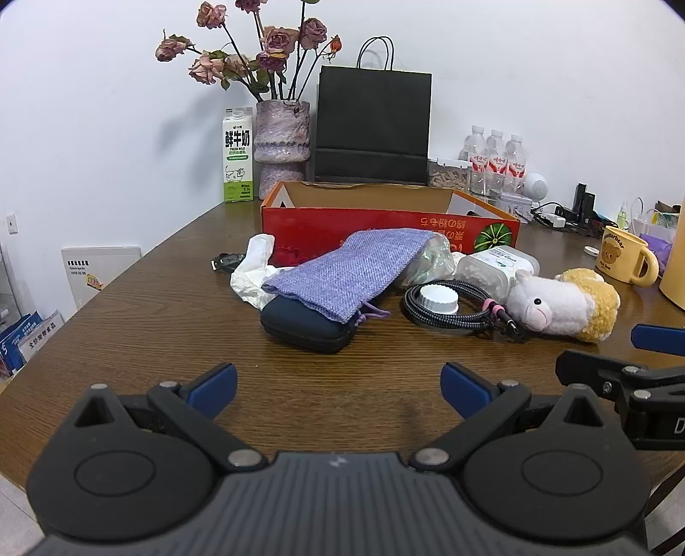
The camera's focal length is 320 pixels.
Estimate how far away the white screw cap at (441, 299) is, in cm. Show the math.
True size ≈ 3.7 cm
Edge pixels: (419, 295), (457, 303)
Apparent size = √((457 - 419)² + (303 - 295)²) = 39 px
Distance = focal length × true size / apparent size = 320 × 3.7 / 39 = 30.4 cm
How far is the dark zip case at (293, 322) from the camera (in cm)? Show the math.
True size ≈ 7.0 cm
Edge pixels: (261, 312), (350, 340)
Apparent size = √((350 - 261)² + (340 - 312)²) = 93 px
Distance = focal length × true size / apparent size = 320 × 7.0 / 93 = 24.1 cm
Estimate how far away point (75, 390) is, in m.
0.17
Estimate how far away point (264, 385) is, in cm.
20.3
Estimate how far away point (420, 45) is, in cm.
64.3
